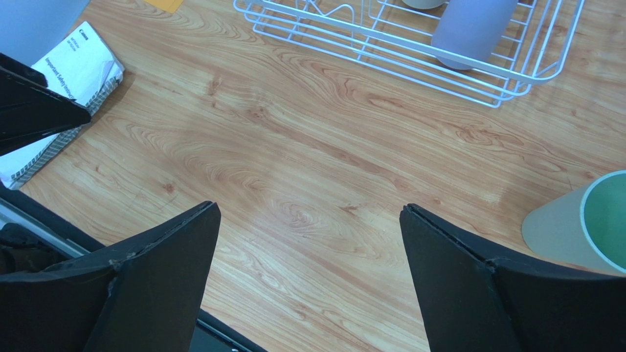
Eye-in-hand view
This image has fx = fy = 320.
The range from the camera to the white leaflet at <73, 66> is 53.7 cm.
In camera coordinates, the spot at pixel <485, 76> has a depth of 43.1 cm.
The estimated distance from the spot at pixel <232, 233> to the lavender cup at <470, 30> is 38.4 cm.
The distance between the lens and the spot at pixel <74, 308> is 6.1 cm.
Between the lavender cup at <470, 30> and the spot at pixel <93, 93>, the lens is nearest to the lavender cup at <470, 30>.
